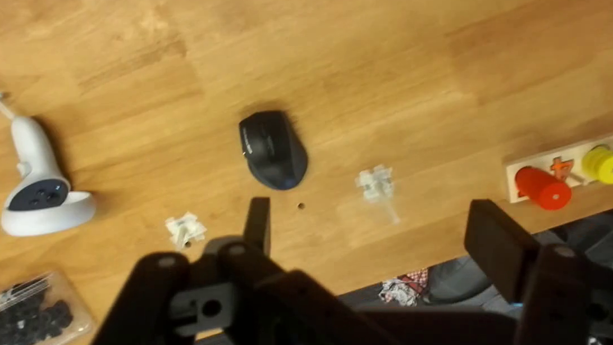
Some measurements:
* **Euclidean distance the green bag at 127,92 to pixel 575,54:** not found
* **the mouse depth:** 46.4 centimeters
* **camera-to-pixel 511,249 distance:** 13.3 centimeters
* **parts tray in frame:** true
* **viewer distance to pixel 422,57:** 47.2 centimeters
